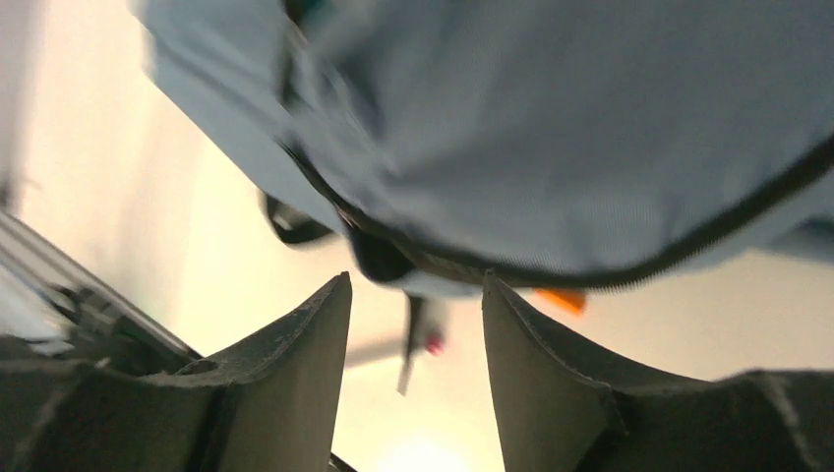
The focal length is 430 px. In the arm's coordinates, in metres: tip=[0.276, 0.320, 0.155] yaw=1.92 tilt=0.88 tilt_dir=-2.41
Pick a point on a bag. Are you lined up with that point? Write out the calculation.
Bag: at (565, 143)
Where the gripper would land if lowered straight down: (461, 263)
Gap right in the picture ≈ 0.043 m
Gap up in the picture ≈ 0.054 m
Picture right, in the arm's axes = (cos(yaw), sin(yaw)) = (cos(1.92), sin(1.92)) = (-0.342, 0.940)
Picture up, in the arm's axes = (-sin(yaw), cos(yaw)) = (-0.940, -0.342)
Move = gap right × picture right + gap up × picture up = 0.043 × (-0.342, 0.940) + 0.054 × (-0.940, -0.342) = (-0.065, 0.022) m
New position = tip + move = (0.276, 0.320) + (-0.065, 0.022) = (0.211, 0.342) m
Length of the move = √((-0.065)² + 0.022²) = 0.069 m
Lined up (within 0.02 m)? 0.069 ≥ 0.02, so no
